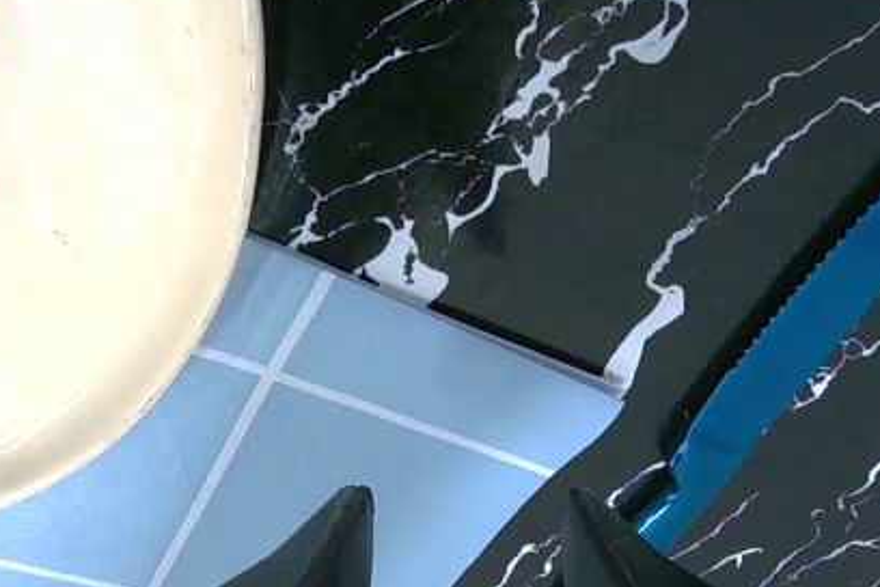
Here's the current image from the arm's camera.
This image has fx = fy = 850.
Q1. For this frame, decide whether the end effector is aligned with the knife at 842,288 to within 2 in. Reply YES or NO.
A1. NO

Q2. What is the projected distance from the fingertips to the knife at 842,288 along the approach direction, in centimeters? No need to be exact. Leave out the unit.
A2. 5

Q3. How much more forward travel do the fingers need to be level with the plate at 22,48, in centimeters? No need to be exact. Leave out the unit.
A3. 4

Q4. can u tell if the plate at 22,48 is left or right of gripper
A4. left

